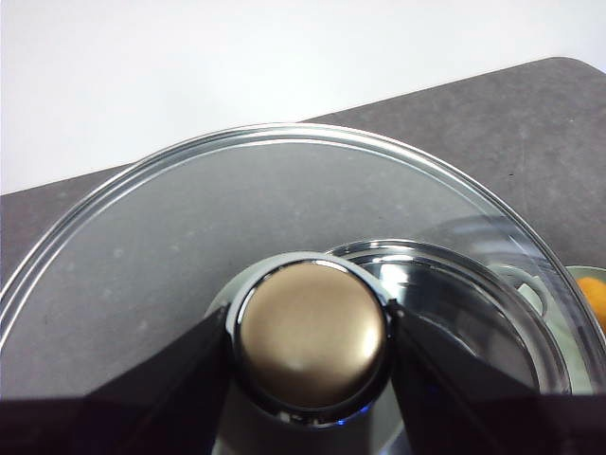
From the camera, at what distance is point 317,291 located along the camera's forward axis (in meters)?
0.11

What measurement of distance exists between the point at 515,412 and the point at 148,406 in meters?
0.06

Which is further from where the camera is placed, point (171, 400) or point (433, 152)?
point (433, 152)

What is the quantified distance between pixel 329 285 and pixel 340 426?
0.122ft

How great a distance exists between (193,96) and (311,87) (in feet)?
0.68

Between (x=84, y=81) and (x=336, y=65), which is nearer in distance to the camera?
(x=84, y=81)

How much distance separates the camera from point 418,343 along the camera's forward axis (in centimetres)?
10.0

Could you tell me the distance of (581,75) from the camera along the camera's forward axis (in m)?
0.89

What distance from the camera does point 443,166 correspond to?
20.8 cm

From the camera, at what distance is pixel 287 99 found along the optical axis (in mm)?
772

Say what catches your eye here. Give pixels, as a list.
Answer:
- glass lid [189, 218]

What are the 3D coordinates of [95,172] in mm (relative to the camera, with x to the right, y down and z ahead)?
(-374, -96, 752)

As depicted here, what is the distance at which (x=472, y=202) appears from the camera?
0.20 meters

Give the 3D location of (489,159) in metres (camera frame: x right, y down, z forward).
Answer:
(0.296, -0.113, 0.713)

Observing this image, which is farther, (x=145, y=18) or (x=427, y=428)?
(x=145, y=18)

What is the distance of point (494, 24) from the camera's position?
818mm

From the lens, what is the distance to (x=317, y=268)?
11.4 centimetres
